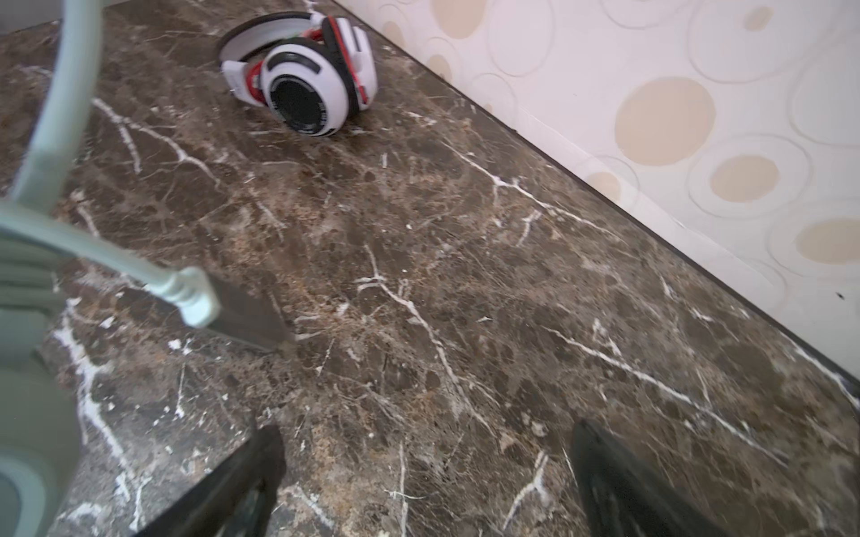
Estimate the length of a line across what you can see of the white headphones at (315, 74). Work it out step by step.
Real span: about 18.4 cm
Edges: (223, 74), (376, 74)
Span in pixels = 376 - 223 = 153 px
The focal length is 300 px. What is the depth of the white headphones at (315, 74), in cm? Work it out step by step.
Distance = focal length * real span / span in pixels = 300 * 18.4 / 153 = 36.1 cm
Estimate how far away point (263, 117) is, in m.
0.405
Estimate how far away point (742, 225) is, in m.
0.385
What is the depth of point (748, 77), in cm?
31.0
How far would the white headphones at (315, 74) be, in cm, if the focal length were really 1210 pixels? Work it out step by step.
Distance = focal length * real span / span in pixels = 1210 * 18.4 / 153 = 145.5 cm
